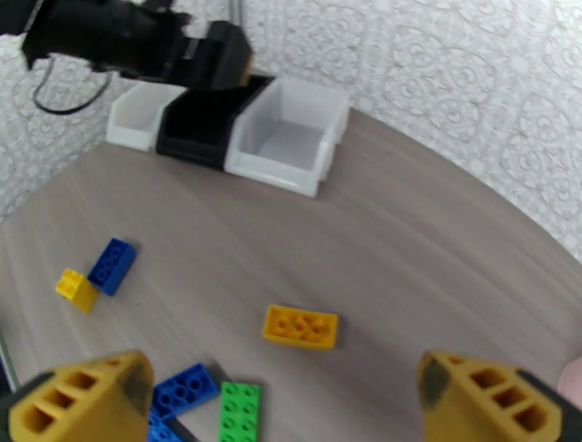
- The table at (407, 240) to the blue brick at (184, 390), how far? A rough figure will do.
- 298 mm
- Q: distance between the small yellow cube at (75, 288) and the green brick at (240, 411)? A rough figure will do.
- 211 mm
- Do you think the yellow brick at (300, 326) or the green brick at (240, 411) is closer to the camera?
- the green brick
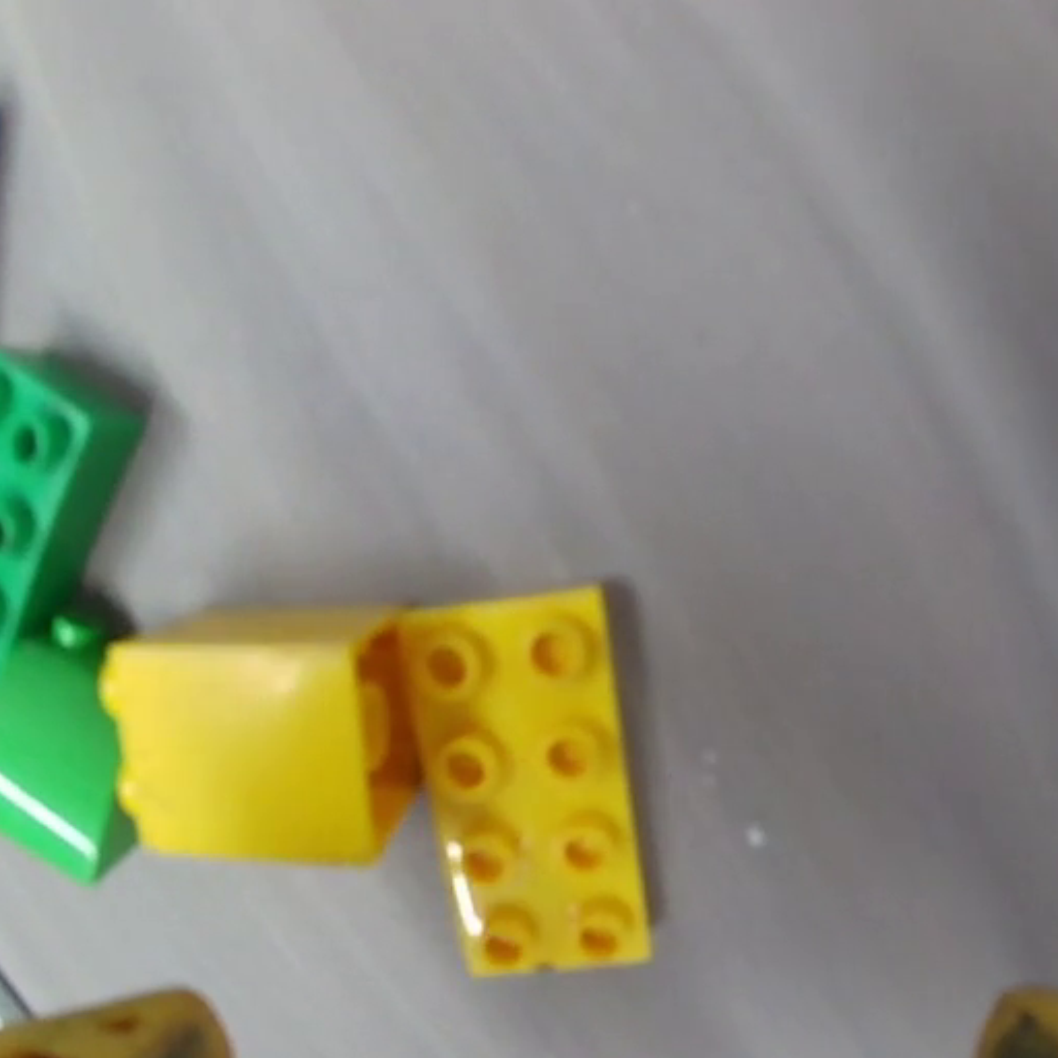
- The green brick at (44, 771) to the flat yellow brick at (530, 778), how far? A rough figure will do.
- 80 mm
